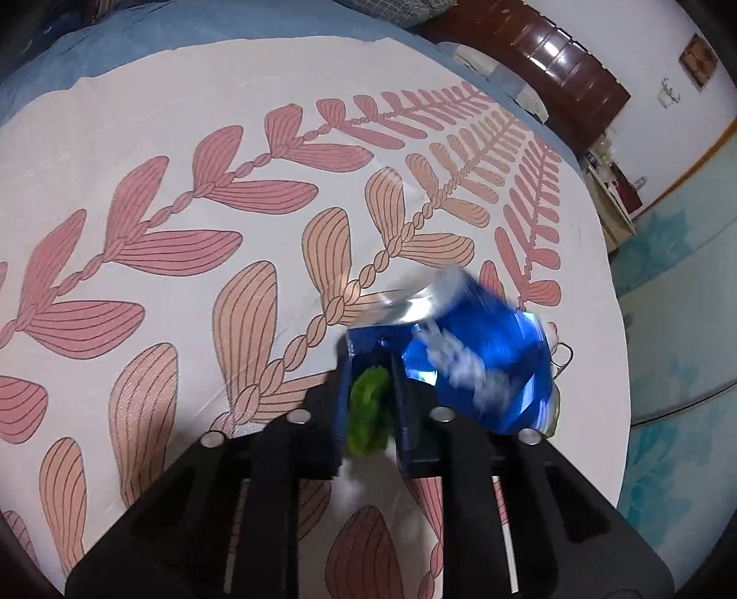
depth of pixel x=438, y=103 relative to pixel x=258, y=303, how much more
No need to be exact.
29 cm.

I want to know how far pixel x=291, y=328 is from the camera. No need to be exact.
13 cm.

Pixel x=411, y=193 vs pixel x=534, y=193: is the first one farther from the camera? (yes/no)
No.

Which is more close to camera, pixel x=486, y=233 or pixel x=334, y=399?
Pixel x=334, y=399.

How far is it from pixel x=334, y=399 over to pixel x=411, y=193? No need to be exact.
19 cm.

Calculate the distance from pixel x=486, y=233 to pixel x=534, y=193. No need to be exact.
24 cm.

